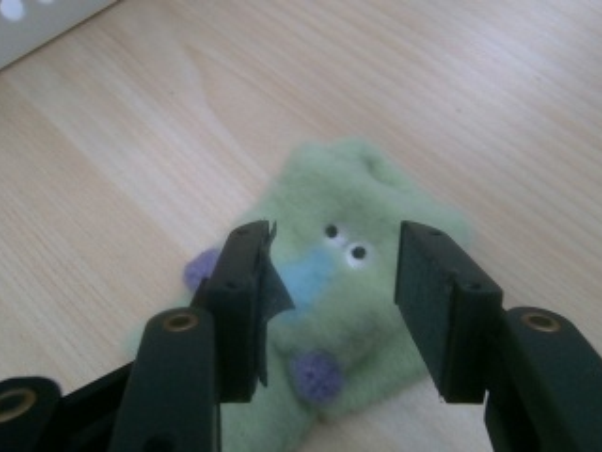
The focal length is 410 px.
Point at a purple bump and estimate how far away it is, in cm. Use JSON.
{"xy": [318, 379], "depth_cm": 12.8}
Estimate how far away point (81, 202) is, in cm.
15.6
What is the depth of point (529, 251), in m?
0.155
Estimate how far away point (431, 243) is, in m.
0.080
